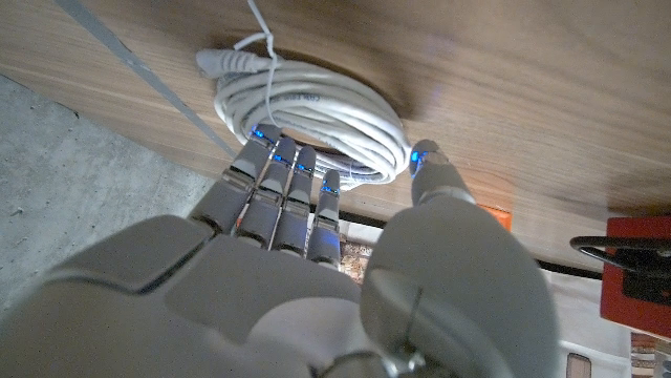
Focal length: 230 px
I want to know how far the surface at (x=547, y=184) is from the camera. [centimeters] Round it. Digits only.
20
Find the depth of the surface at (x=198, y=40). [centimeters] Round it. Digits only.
12
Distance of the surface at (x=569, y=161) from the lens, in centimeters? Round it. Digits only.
15
